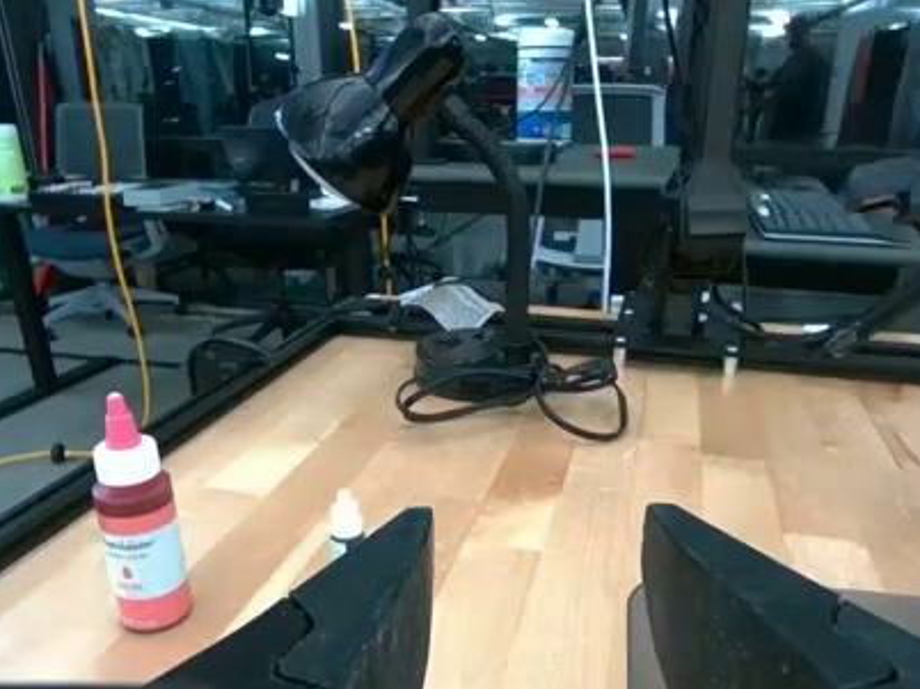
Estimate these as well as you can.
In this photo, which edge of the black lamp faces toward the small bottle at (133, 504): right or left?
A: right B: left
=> B
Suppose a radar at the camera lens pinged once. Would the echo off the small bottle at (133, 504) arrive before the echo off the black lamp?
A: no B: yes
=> B
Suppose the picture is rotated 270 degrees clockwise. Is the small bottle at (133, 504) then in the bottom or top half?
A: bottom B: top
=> A
